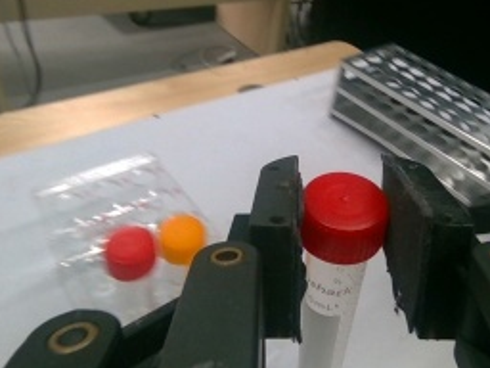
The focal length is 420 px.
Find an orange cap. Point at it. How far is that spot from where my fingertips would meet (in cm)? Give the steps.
Where the fingertips would meet: pixel (333, 213), depth ≈ 11.4 cm
Orange cap: pixel (180, 230), depth ≈ 18.1 cm
Ahead = object depth − fingertip depth = 18.1 − 11.4 = 6.7 cm
Right of the fingertips ≈ -6.1 cm
Down from the fingertips ≈ 1.2 cm
Straight-line distance = √(ahead² + right² + down²) = √(6.7² + (-6.1)² + 1.2²) = 9.1 cm
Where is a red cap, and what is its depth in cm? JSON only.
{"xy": [345, 219], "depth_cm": 10.0}
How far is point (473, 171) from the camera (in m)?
0.39
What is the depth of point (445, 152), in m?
0.41
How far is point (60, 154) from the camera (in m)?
0.38
